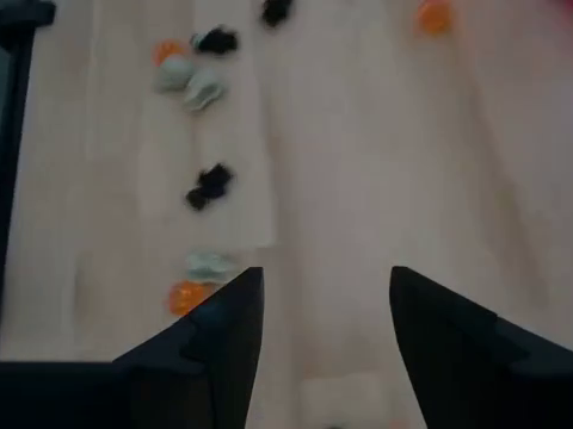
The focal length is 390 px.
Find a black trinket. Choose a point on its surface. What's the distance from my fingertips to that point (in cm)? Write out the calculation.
Where the fingertips would meet: pixel (325, 282), depth ≈ 10.9 cm
Black trinket: pixel (210, 185), depth ≈ 25.4 cm
Forward = object depth − fingertip depth = 25.4 − 10.9 = 14.5 cm
Right of the fingertips ≈ -6.1 cm
Down from the fingertips ≈ -3.8 cm
Straight-line distance = √(forward² + right² + down²) = √(14.5² + (-6.1)² + (-3.8)²) = 16.2 cm
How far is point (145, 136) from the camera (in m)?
0.29
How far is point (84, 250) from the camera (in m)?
0.27
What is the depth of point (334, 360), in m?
0.21
